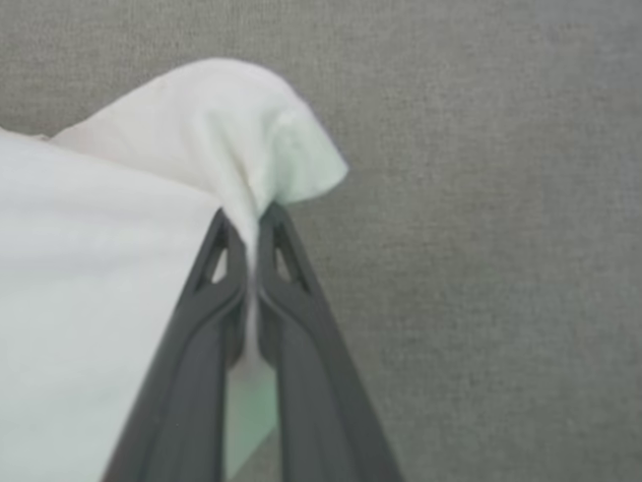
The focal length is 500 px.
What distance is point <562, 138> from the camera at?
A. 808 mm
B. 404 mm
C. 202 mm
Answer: C
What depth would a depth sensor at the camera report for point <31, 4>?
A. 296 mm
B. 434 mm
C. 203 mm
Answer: C
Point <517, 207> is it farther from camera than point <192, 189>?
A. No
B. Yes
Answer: B
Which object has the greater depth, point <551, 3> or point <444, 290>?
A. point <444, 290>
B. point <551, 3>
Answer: B
